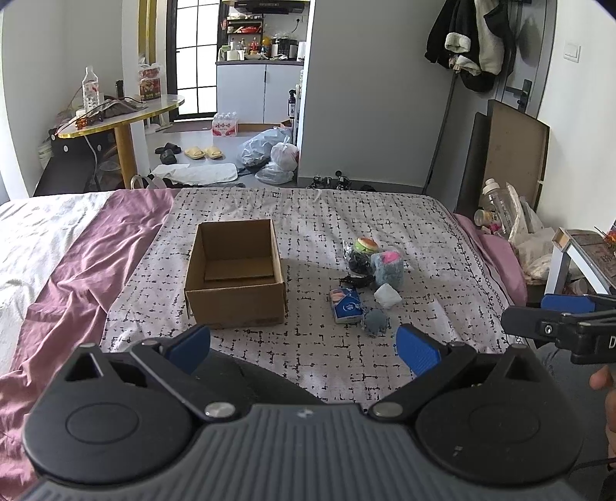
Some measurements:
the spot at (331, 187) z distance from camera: 172.6 centimeters.
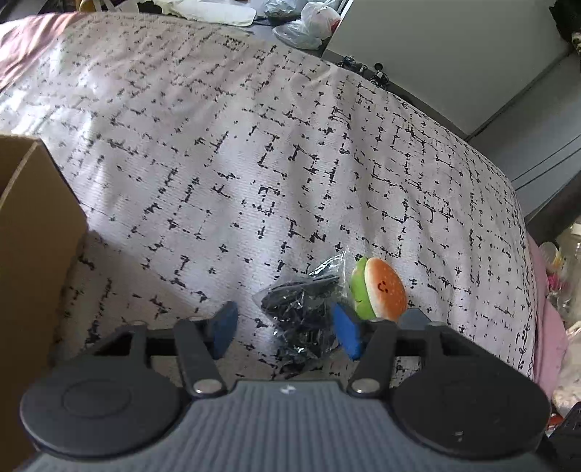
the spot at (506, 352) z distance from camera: 23.0 centimeters.
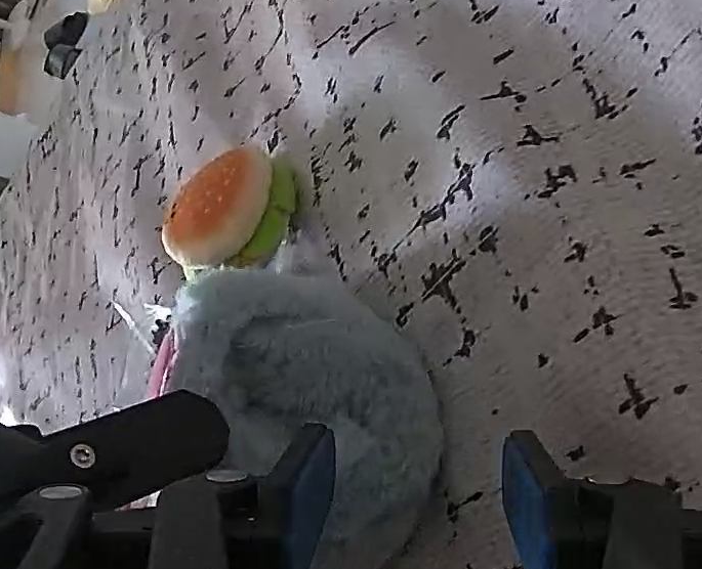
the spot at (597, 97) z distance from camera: 18.1 centimeters.
